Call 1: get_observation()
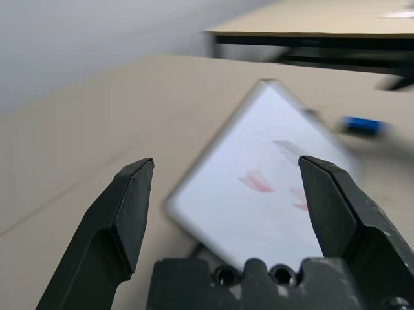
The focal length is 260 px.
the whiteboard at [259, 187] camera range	27.8 cm
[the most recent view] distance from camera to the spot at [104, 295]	7.6 cm
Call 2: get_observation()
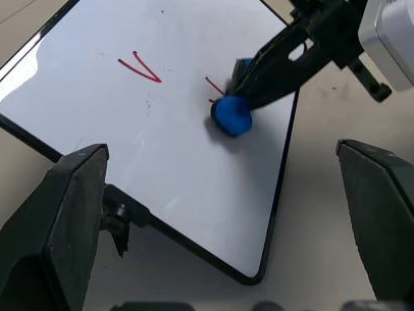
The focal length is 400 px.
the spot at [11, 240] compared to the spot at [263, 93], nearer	the spot at [11, 240]
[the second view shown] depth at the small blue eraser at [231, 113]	30.4 cm
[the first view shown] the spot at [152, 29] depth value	112.8 cm
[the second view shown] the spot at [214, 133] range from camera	30.4 cm
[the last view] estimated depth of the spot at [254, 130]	33.4 cm
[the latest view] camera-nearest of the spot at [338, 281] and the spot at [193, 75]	the spot at [338, 281]
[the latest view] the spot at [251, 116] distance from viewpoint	34.0 cm
